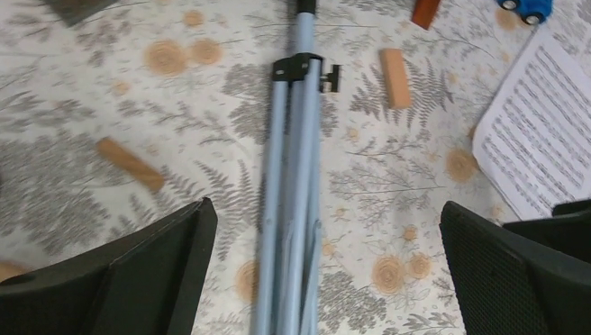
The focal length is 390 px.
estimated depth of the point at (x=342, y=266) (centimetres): 41
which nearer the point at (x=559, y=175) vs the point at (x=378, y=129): point at (x=378, y=129)
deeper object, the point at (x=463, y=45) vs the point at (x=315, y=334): point at (x=463, y=45)
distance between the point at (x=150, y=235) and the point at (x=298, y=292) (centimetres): 26
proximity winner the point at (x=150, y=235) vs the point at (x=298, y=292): point at (x=150, y=235)
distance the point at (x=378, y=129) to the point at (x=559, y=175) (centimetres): 30
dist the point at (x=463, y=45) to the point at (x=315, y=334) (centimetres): 43
